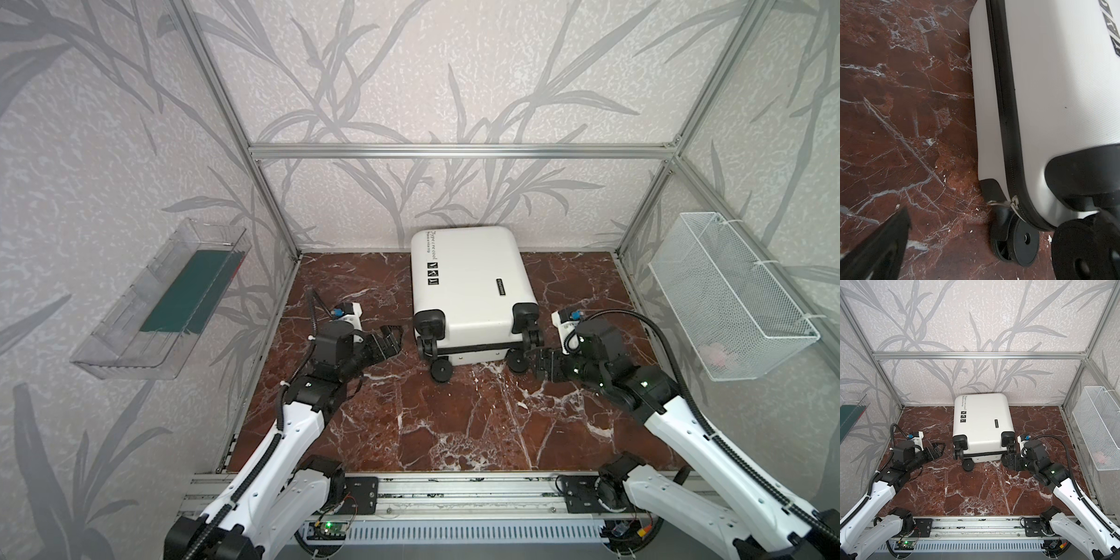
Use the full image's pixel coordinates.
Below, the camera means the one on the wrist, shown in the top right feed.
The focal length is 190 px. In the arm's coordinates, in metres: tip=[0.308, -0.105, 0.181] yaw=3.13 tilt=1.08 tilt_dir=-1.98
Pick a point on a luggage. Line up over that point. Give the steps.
Luggage: pixel (1069, 76)
Spot straight below the gripper: (910, 222)
Gap right in the image: about 0.059 m
Gap up in the image: about 0.101 m
Image right, in the arm's axes = (cos(yaw), sin(yaw)) = (cos(3.13), sin(3.13)) = (-1.000, 0.012)
Image up, in the arm's axes = (-sin(yaw), cos(yaw)) = (-0.012, -1.000)
Move = gap right * image right + gap up * image up = 0.059 * (-1.000, 0.012) + 0.101 * (-0.012, -1.000) = (-0.060, -0.100) m
Goal = tip + move = (0.308, -0.105) + (-0.060, -0.100) = (0.248, -0.205) m
Distance to move = sqrt((-0.060)^2 + (-0.100)^2) = 0.117 m
Lined up to begin with (within 0.02 m)? 0.117 >= 0.02, so no
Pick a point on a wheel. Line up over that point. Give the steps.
Wheel: pixel (1020, 238)
Spot straight below the gripper: (910, 222)
Gap right in the image: about 0.122 m
Gap up in the image: about -0.018 m
Image right, in the arm's axes = (cos(yaw), sin(yaw)) = (cos(3.13), sin(3.13)) = (-1.000, 0.012)
Image up, in the arm's axes = (-sin(yaw), cos(yaw)) = (-0.012, -1.000)
Move = gap right * image right + gap up * image up = 0.122 * (-1.000, 0.012) + (-0.018) * (-0.012, -1.000) = (-0.122, 0.019) m
Goal = tip + move = (0.308, -0.105) + (-0.122, 0.019) = (0.186, -0.086) m
Distance to move = sqrt((-0.122)^2 + 0.019^2) = 0.123 m
Lined up to begin with (within 0.02 m)? 0.123 >= 0.02, so no
